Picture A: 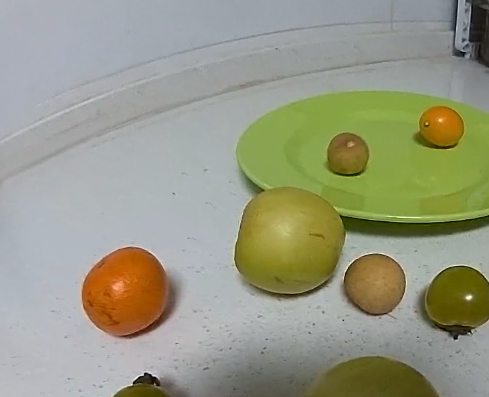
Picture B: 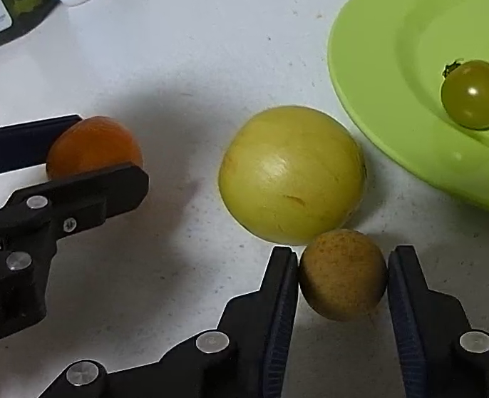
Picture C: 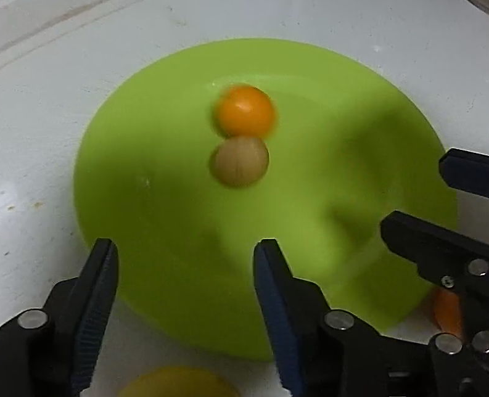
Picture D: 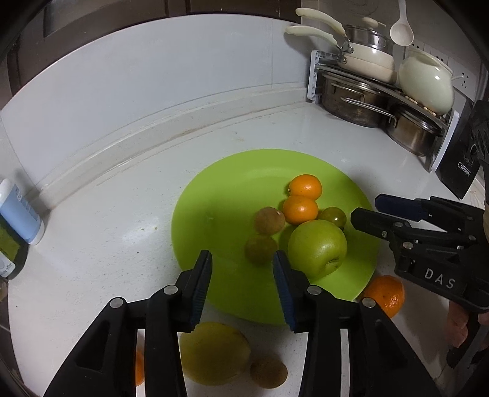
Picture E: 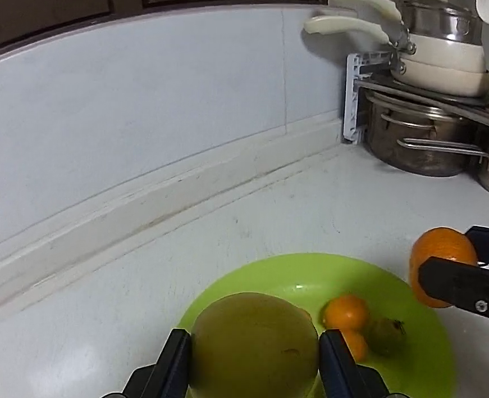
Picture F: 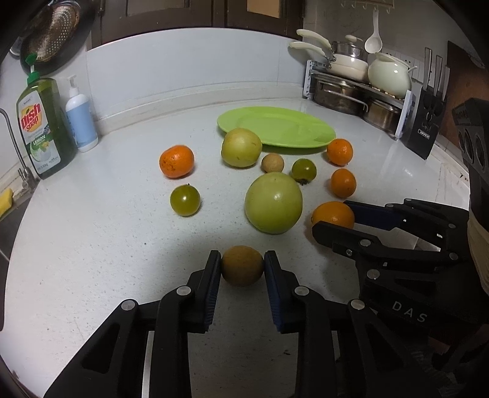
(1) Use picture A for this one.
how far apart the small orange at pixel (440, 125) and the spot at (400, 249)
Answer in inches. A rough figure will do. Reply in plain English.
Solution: Roughly 5 in.
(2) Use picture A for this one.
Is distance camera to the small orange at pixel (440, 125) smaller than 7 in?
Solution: no
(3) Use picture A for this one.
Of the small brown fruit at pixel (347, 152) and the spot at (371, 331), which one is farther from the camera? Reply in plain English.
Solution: The small brown fruit at pixel (347, 152) is deeper.
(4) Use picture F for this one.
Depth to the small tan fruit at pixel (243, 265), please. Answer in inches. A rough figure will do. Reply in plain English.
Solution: Close to 4 in.
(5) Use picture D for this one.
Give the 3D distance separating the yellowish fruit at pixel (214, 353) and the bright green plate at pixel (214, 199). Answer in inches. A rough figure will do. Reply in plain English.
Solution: About 6 in, straight-line.
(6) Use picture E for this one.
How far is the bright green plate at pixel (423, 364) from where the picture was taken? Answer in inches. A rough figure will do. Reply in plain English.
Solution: The bright green plate at pixel (423, 364) sits about 8 in away.
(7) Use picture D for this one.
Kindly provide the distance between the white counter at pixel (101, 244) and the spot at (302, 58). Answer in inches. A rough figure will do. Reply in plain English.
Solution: About 24 in.
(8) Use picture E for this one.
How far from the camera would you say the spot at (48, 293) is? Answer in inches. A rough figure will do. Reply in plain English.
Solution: About 13 in from the camera.
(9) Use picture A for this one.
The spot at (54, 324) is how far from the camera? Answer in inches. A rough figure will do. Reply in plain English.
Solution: Around 8 in.
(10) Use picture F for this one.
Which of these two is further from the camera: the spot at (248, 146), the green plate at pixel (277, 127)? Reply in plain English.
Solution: I'd go with the green plate at pixel (277, 127).
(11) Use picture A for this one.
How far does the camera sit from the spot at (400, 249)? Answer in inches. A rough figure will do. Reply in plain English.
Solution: The depth is 8 in.
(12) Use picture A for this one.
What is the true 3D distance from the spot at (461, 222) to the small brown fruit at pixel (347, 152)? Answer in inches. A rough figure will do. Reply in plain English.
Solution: roughly 3 in
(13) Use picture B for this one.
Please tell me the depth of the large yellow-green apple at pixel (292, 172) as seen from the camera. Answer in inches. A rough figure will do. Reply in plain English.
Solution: It's 5 in away.
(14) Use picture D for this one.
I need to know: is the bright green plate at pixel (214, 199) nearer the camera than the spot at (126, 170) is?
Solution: yes
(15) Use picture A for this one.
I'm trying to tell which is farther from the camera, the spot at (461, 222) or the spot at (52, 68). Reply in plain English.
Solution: That's the spot at (52, 68).
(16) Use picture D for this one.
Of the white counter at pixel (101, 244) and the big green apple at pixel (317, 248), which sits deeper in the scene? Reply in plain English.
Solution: The white counter lies farther out.
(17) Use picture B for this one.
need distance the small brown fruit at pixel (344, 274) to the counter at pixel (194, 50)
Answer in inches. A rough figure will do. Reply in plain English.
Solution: About 8 in apart.
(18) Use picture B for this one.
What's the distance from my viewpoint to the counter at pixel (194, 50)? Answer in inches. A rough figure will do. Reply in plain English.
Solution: 11 in, roughly.
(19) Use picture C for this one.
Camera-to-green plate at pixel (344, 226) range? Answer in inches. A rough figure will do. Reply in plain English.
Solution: About 8 in.
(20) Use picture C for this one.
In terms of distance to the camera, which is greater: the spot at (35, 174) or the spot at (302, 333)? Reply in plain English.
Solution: My answer is the spot at (35, 174).
